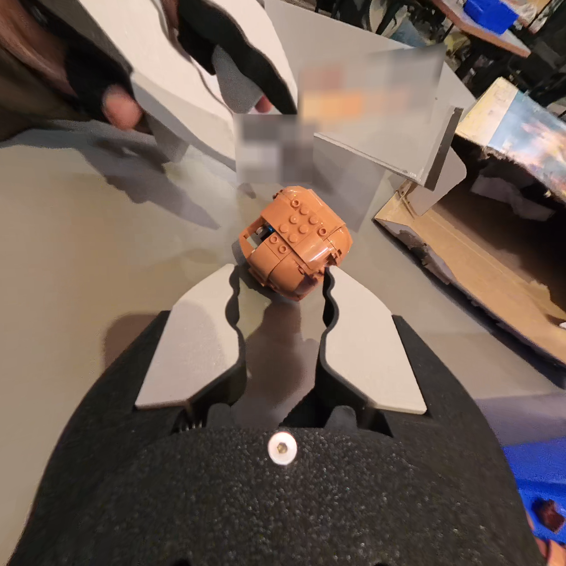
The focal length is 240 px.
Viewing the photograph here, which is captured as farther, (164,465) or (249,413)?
(249,413)

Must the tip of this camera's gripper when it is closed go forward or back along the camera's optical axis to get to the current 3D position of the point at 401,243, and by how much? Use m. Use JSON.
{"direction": "forward", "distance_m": 0.107}

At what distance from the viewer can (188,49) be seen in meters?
0.142

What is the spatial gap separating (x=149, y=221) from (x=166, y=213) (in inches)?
0.54

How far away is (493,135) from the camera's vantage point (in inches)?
9.59

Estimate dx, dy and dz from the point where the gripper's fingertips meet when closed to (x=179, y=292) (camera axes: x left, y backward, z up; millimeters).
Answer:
(71, -19, -15)

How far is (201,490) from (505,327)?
286 mm

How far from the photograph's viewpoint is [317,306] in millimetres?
190

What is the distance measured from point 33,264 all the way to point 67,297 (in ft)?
0.099

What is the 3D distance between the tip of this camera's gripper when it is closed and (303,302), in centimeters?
5.2

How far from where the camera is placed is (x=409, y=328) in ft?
0.286

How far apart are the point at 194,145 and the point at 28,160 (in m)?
0.153

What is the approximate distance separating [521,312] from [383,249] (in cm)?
16.5

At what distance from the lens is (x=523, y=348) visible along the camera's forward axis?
236 mm

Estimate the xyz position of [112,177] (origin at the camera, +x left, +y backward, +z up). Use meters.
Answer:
(0.133, -0.185, 0.083)

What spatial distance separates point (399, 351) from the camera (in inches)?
3.06

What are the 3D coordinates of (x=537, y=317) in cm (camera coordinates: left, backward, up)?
(-27.4, -25.5, -3.7)

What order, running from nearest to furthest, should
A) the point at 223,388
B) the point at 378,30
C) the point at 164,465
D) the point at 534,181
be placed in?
the point at 164,465, the point at 223,388, the point at 534,181, the point at 378,30

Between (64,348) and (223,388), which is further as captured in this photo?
(64,348)

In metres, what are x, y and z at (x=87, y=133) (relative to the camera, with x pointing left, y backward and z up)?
(0.161, -0.196, 0.123)

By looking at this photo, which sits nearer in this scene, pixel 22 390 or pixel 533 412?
pixel 22 390

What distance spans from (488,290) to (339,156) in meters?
0.221

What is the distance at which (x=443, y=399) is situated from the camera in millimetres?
64

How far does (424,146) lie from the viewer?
186 mm

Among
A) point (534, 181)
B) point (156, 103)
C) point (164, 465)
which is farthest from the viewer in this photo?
point (534, 181)

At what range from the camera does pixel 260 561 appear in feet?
0.121

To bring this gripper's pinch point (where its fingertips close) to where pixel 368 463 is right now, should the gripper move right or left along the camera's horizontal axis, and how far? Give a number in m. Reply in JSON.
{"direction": "right", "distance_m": 0.018}
